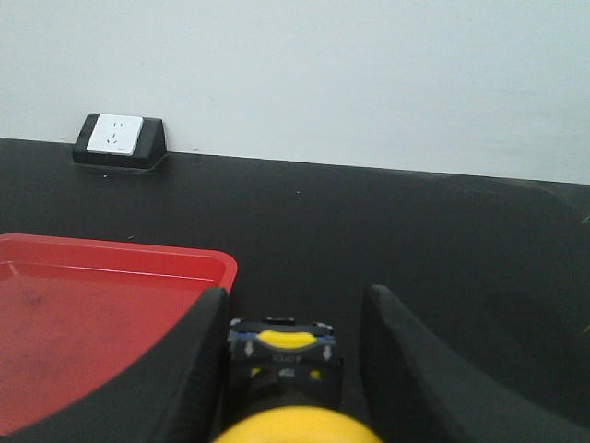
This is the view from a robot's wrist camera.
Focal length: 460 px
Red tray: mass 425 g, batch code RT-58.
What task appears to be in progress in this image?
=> Handling an object near a tray.
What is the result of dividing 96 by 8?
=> The result of dividing 96 by 8 is 12.
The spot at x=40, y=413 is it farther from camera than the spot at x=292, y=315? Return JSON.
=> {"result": false}
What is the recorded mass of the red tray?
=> The recorded mass of the red tray is 425 g.
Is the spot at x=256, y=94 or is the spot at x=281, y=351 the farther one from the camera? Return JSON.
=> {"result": "spot at x=256, y=94"}
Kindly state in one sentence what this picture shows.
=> The picture shows a gripper's view of a black work surface holding a red tray and a power outlet, with a pale wall behind.
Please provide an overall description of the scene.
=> A dark tabletop stands before a plain pale wall, with a red tray on the left and a white power outlet in a black housing near the back edge. In the foreground, two dark, blurred gripper fingers flank a dark item with yellow markings, and a rounded yellow shape appears at the bottom edge.
